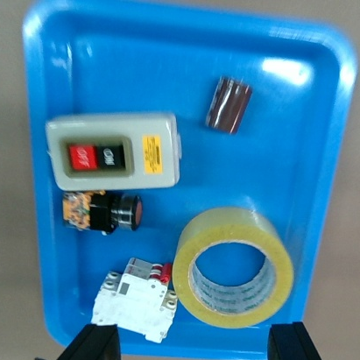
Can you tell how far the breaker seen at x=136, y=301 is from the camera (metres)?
0.331 metres
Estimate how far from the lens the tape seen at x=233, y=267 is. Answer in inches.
14.2 inches
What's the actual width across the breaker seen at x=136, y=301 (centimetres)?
7.5 centimetres
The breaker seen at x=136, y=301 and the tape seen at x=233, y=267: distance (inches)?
4.1 inches
